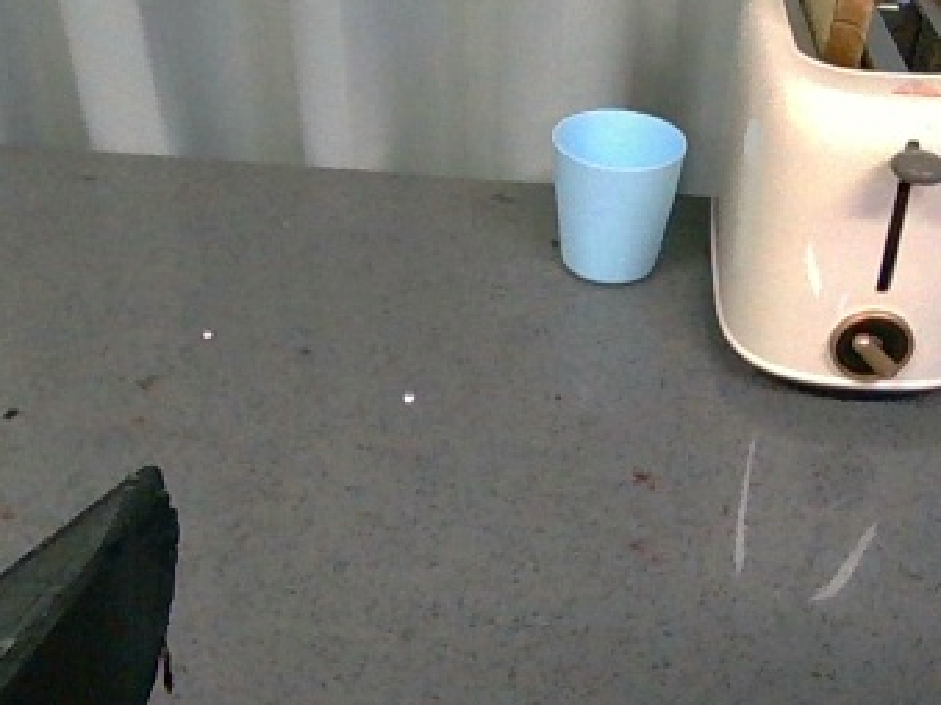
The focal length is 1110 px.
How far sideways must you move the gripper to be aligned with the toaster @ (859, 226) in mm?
143 right
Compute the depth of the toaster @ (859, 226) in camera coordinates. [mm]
508
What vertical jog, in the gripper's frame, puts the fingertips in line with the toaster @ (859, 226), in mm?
165 down
